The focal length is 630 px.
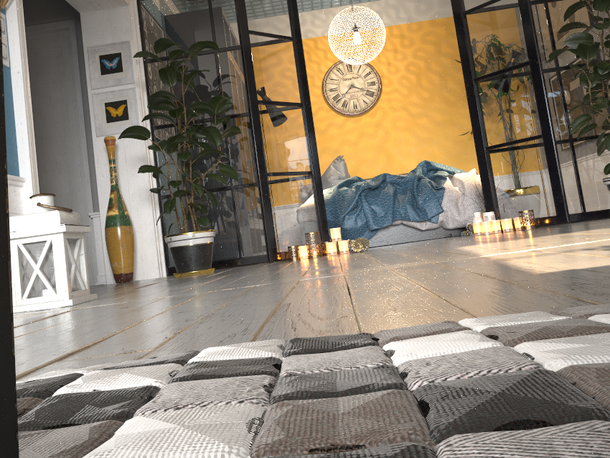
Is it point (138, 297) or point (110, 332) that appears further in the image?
point (138, 297)

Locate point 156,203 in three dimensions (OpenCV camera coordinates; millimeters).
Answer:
(-1199, -209, 5107)

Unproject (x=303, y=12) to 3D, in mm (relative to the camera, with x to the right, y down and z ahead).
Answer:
(-20, -2716, 7798)

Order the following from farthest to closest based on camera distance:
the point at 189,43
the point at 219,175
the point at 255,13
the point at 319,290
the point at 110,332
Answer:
the point at 189,43
the point at 255,13
the point at 219,175
the point at 319,290
the point at 110,332

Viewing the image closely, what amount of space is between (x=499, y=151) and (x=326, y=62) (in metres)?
3.44

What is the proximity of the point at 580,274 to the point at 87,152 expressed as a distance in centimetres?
479

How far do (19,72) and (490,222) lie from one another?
3.35 meters

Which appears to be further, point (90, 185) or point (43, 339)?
point (90, 185)

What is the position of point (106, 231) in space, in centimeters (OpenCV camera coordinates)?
(-149, 2, 473)

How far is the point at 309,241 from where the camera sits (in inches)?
195

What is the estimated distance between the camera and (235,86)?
5.14 m

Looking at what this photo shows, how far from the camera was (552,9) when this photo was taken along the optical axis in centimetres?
504

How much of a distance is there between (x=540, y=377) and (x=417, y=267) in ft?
5.66

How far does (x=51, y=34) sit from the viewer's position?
214 inches

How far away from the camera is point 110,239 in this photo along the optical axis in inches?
185

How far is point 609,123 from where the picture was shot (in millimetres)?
4535

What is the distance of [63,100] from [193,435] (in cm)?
558

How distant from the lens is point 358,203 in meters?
5.52

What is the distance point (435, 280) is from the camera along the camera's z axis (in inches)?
60.1

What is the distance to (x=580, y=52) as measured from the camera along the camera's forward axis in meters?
4.33

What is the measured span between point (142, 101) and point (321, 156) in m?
3.10

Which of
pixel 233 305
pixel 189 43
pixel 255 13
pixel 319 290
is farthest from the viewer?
pixel 189 43

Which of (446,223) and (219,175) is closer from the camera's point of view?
(219,175)
